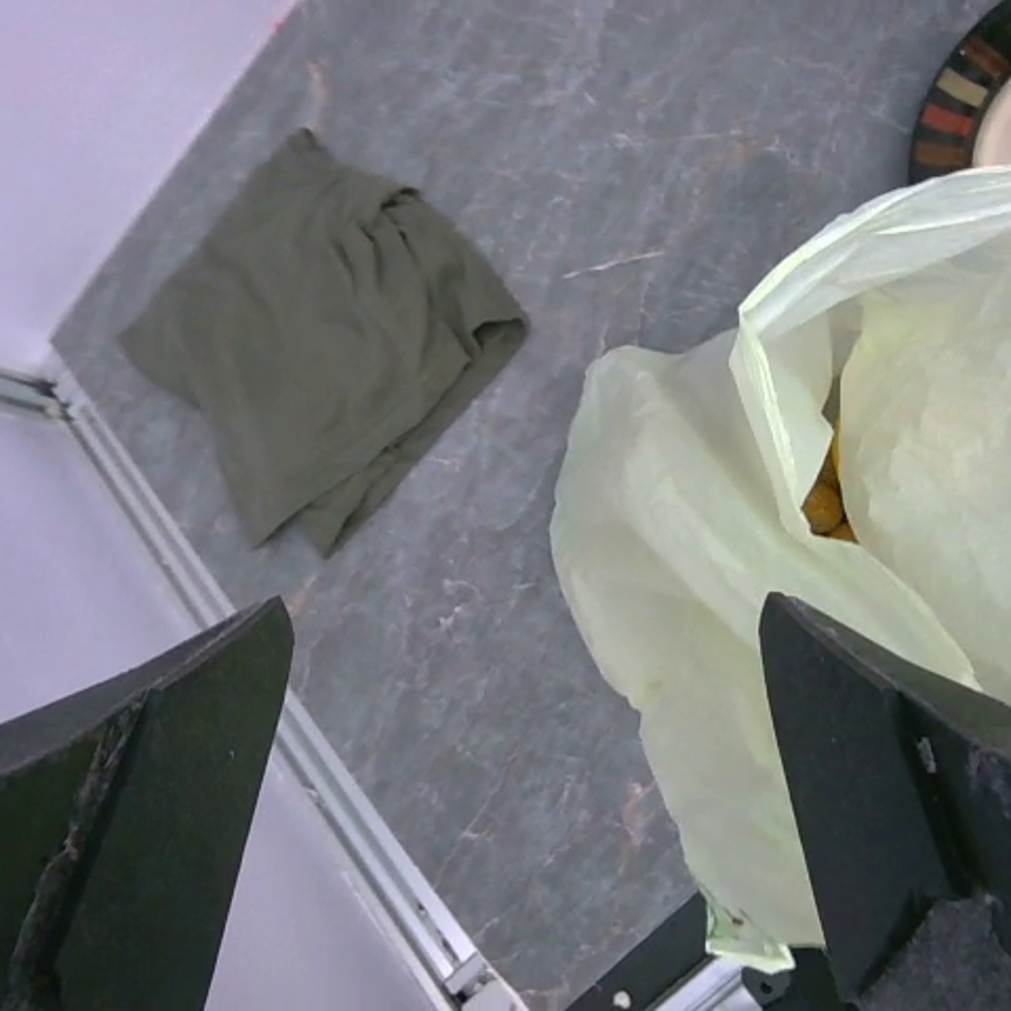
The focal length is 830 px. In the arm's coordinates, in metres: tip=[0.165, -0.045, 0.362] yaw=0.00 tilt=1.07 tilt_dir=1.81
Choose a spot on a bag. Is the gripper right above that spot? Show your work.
Bag: at (942, 464)
Spot straight below the gripper: (782, 621)
Error right in the picture ≈ 0.078 m
Error up in the picture ≈ 0.049 m
Picture right, in the arm's axes = (cos(yaw), sin(yaw)) = (cos(0.00), sin(0.00)) = (1.000, 0.000)
Picture up, in the arm's axes = (-sin(yaw), cos(yaw)) = (0.000, 1.000)
Move = error right × picture right + error up × picture up = 0.078 × (1.000, 0.000) + 0.049 × (0.000, 1.000) = (0.078, 0.049) m
New position = tip + move = (0.165, -0.045) + (0.078, 0.049) = (0.243, 0.004) m
Length of the move = √(0.078² + 0.049²) = 0.092 m
Lined up (within 0.02 m)? 0.092 ≥ 0.02, so no
